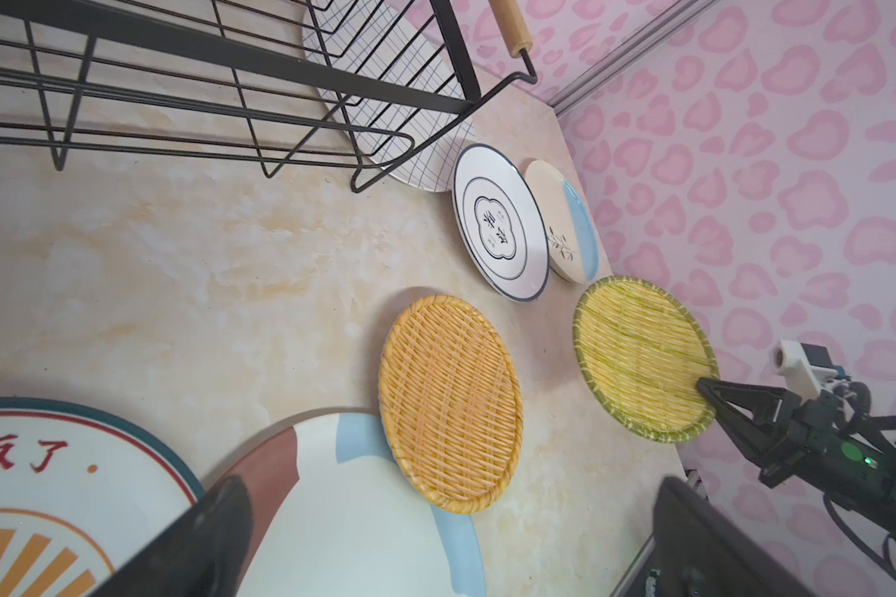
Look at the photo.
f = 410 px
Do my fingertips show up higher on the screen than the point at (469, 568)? yes
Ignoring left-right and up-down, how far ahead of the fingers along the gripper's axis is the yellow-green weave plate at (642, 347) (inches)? 12.5
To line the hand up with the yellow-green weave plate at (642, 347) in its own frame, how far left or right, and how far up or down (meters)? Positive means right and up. (0.228, -0.205)
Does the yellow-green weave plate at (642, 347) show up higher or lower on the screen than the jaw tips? higher
